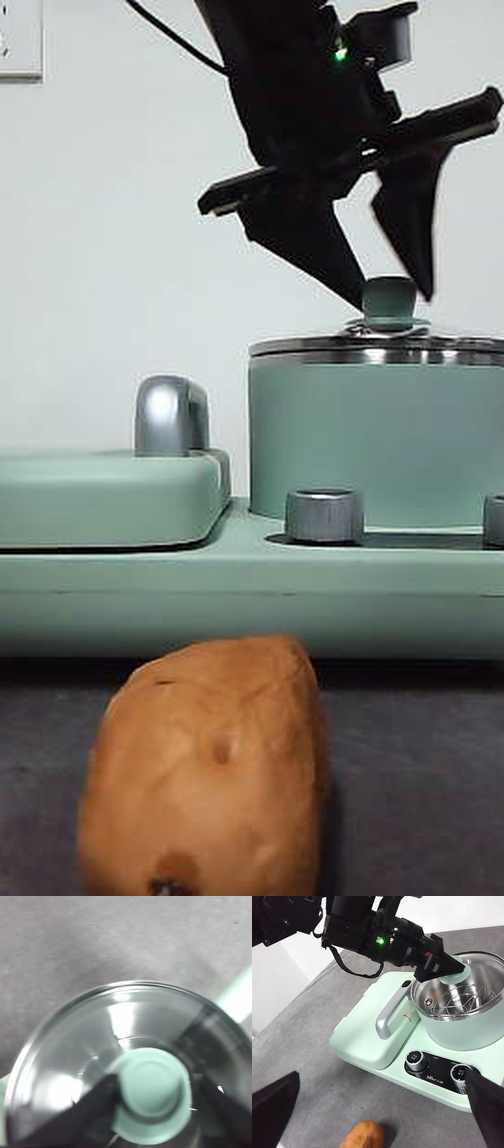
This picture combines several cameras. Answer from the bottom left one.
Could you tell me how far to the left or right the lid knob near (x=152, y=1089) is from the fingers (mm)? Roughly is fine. 2 to the left
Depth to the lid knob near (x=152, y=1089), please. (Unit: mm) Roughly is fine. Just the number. 110
